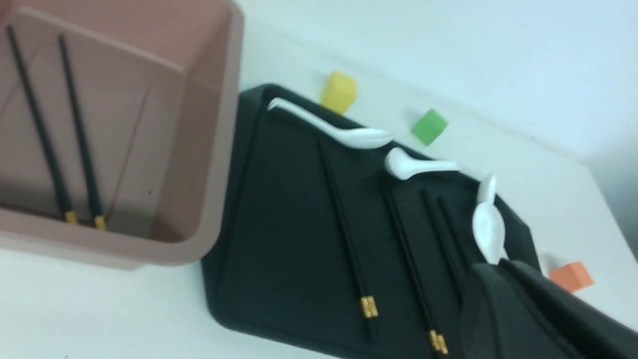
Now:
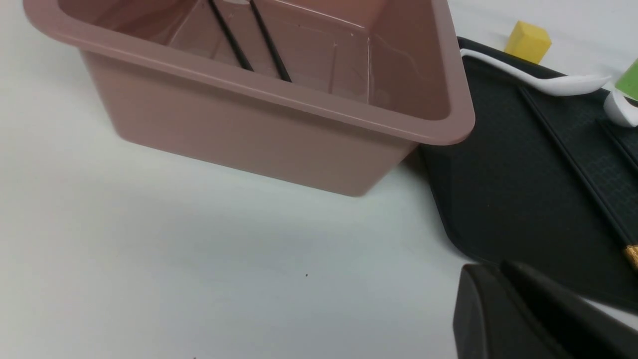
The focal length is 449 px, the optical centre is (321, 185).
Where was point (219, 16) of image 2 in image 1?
[21, 56]
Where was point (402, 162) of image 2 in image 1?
hidden
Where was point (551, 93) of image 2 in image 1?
[348, 145]
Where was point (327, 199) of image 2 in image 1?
[103, 272]
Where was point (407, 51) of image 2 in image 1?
[201, 128]
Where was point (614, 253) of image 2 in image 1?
[355, 303]
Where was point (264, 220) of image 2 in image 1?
[34, 301]
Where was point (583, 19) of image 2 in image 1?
[398, 65]
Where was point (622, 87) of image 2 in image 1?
[416, 131]
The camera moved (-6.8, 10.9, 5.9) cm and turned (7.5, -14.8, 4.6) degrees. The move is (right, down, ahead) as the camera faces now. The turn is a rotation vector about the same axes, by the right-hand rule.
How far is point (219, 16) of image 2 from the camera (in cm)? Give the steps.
Match in image 1: (21, 56)
Lens distortion: small
With the camera's turn undone = (21, 56) rotated by (-7.5, 14.8, -4.6) degrees = (166, 146)
Shift in y = 146 - 16 = 130 px
Pixels from centre = 146 - 185 = -39 px
Depth = (focal length · move down - pixels from centre · move ahead) / shift = (449 · 10.9 - (-39) · 5.9) / 130 = (4894.1 - (-230.1)) / 130 = 5124.2 / 130 = 39.4 cm
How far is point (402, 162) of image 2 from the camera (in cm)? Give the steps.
Match in image 1: hidden, so can't triangulate
Depth by eye ≈ 33.8 cm
